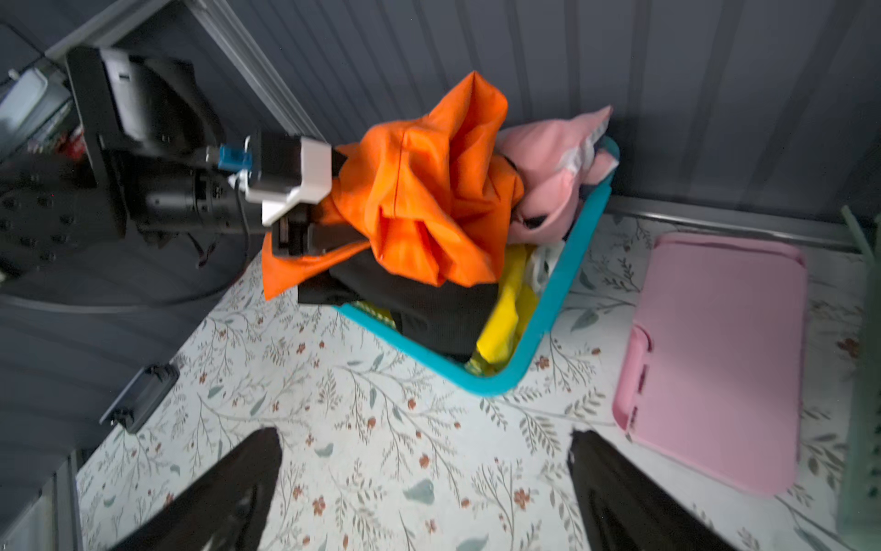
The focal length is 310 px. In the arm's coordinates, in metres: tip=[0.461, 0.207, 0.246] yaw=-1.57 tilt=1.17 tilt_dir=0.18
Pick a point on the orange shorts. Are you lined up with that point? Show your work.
Orange shorts: at (429, 200)
Going straight down, the gripper lands at: (535, 503)
Error right in the picture ≈ -0.006 m
Error up in the picture ≈ 0.126 m
Picture right, in the arm's axes = (cos(yaw), sin(yaw)) = (cos(-1.57), sin(-1.57)) = (0.001, -1.000)
Picture up, in the arm's axes = (-sin(yaw), cos(yaw)) = (1.000, 0.001)
Move = error right × picture right + error up × picture up = -0.006 × (0.001, -1.000) + 0.126 × (1.000, 0.001) = (0.126, 0.006) m
Goal = tip + move = (0.461, 0.207) + (0.126, 0.006) = (0.587, 0.213) m
Length of the move = √(0.126² + 0.006²) = 0.126 m
Lined up (within 0.02 m)? 0.126 ≥ 0.02, so no
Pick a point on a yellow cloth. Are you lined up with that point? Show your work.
Yellow cloth: at (505, 306)
Going straight down, the gripper lands at: (535, 503)
Error right in the picture ≈ 0.015 m, ignoring height (the point only appears left of the landing spot because of the viewpoint)
Error up in the picture ≈ 0.115 m
Picture right, in the arm's axes = (cos(yaw), sin(yaw)) = (cos(-1.57), sin(-1.57)) = (0.001, -1.000)
Picture up, in the arm's axes = (-sin(yaw), cos(yaw)) = (1.000, 0.001)
Move = error right × picture right + error up × picture up = 0.015 × (0.001, -1.000) + 0.115 × (1.000, 0.001) = (0.115, -0.015) m
Goal = tip + move = (0.461, 0.207) + (0.115, -0.015) = (0.576, 0.192) m
Length of the move = √(0.115² + (-0.015)²) = 0.116 m
Lined up (within 0.02 m)? 0.116 ≥ 0.02, so no
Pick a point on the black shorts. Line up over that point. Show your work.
Black shorts: at (429, 295)
Going straight down, the gripper lands at: (535, 503)
Error right in the picture ≈ -0.037 m
Error up in the picture ≈ 0.116 m
Picture right, in the arm's axes = (cos(yaw), sin(yaw)) = (cos(-1.57), sin(-1.57)) = (0.001, -1.000)
Picture up, in the arm's axes = (-sin(yaw), cos(yaw)) = (1.000, 0.001)
Move = error right × picture right + error up × picture up = -0.037 × (0.001, -1.000) + 0.116 × (1.000, 0.001) = (0.116, 0.037) m
Goal = tip + move = (0.461, 0.207) + (0.116, 0.037) = (0.577, 0.244) m
Length of the move = √(0.116² + 0.037²) = 0.122 m
Lined up before the move (within 0.02 m)? 0.122 ≥ 0.02, so no
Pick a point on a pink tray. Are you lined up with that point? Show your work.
Pink tray: at (724, 343)
Going straight down, the gripper lands at: (535, 503)
Error right in the picture ≈ 0.171 m
Error up in the picture ≈ 0.095 m
Picture right, in the arm's axes = (cos(yaw), sin(yaw)) = (cos(-1.57), sin(-1.57)) = (0.001, -1.000)
Picture up, in the arm's axes = (-sin(yaw), cos(yaw)) = (1.000, 0.001)
Move = error right × picture right + error up × picture up = 0.171 × (0.001, -1.000) + 0.095 × (1.000, 0.001) = (0.095, -0.171) m
Goal = tip + move = (0.461, 0.207) + (0.095, -0.171) = (0.556, 0.036) m
Length of the move = √(0.095² + (-0.171)²) = 0.196 m
Lined up (within 0.02 m)? 0.196 ≥ 0.02, so no
